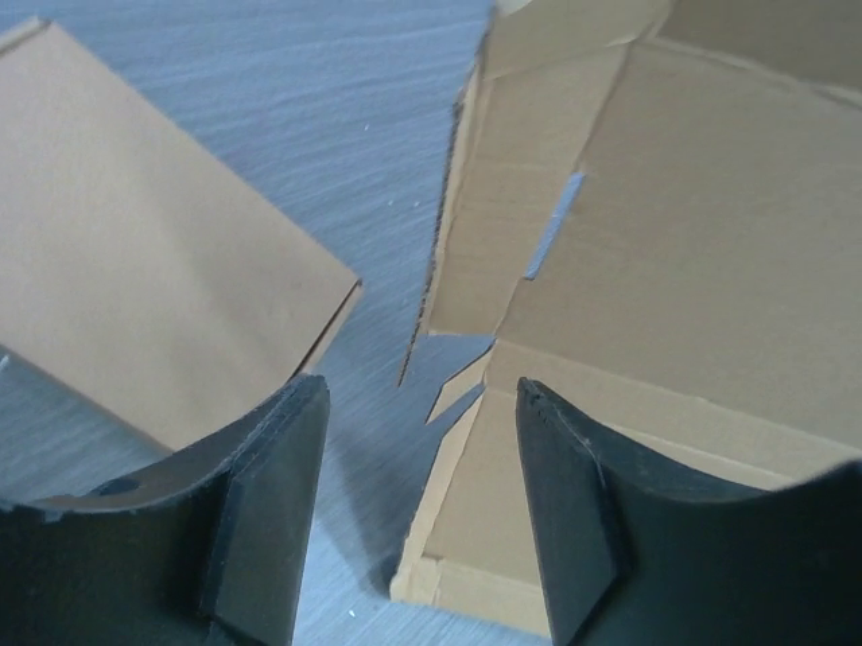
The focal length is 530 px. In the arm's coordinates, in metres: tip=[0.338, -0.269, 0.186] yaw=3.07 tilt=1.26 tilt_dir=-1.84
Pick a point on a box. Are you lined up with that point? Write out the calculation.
Box: at (163, 290)
Where the gripper would land if lowered straight down: (260, 444)
Offset right in the picture: about -0.062 m
Offset up in the picture: about 0.065 m
Picture right, in the arm's axes = (cos(yaw), sin(yaw)) = (cos(3.07), sin(3.07)) = (-0.997, 0.072)
Picture up, in the arm's axes = (-sin(yaw), cos(yaw)) = (-0.072, -0.997)
Move = offset right * picture right + offset up * picture up = -0.062 * (-0.997, 0.072) + 0.065 * (-0.072, -0.997) = (0.057, -0.069) m
Target = tip + move = (0.338, -0.269) + (0.057, -0.069) = (0.395, -0.338) m
Length of the move = sqrt(0.057^2 + (-0.069)^2) = 0.089 m
Lined up (within 0.02 m)? 0.089 >= 0.02, so no
